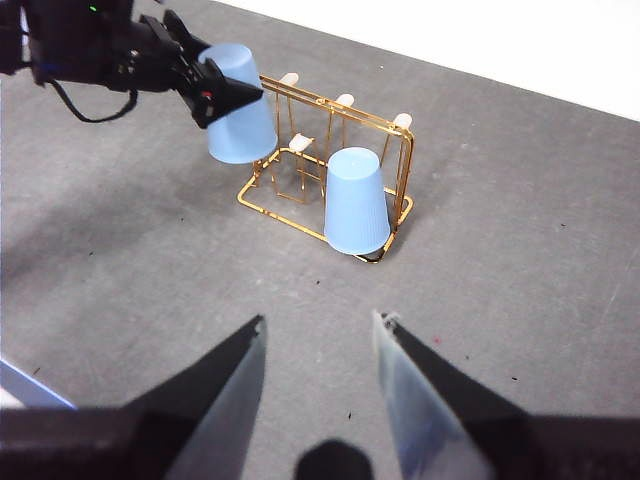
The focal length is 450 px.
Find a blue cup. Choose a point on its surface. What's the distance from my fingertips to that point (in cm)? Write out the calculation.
Where the fingertips would meet: at (331, 346), depth ≈ 12.3 cm
Blue cup: at (356, 219), depth ≈ 50.2 cm
Ahead = object depth - fingertip depth = 50.2 - 12.3 = 37.9 cm
Right of the fingertips ≈ 3.1 cm
Down from the fingertips ≈ -5.1 cm
Distance = sqrt(ahead^2 + right^2 + down^2) = sqrt(37.9^2 + 3.1^2 + (-5.1)^2) = 38.4 cm
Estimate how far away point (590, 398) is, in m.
0.481
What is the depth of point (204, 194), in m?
0.647
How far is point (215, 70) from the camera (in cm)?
42.4
